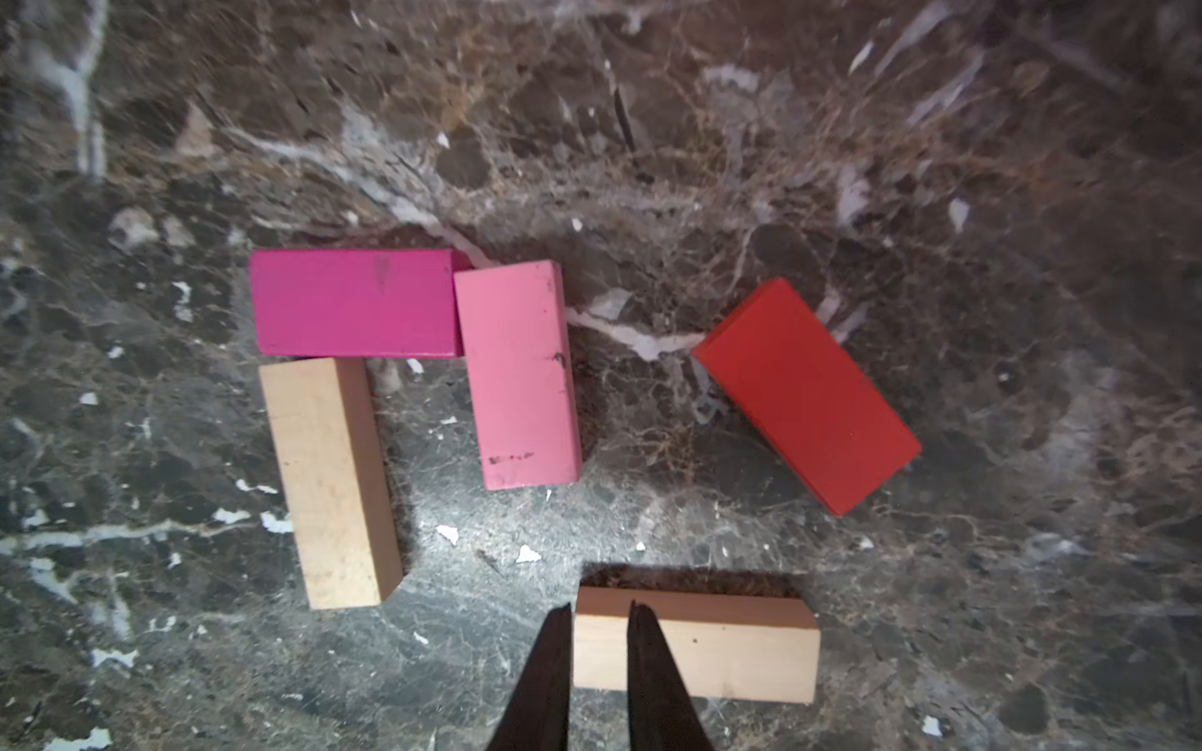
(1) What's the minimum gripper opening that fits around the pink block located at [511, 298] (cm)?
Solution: 2.9 centimetres
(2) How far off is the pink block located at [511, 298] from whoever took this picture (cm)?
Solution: 11.8 centimetres
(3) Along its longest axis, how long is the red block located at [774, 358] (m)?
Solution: 0.062 metres
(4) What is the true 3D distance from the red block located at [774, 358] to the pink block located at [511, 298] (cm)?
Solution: 7.5 centimetres
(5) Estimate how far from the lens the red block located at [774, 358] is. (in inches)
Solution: 4.6 inches
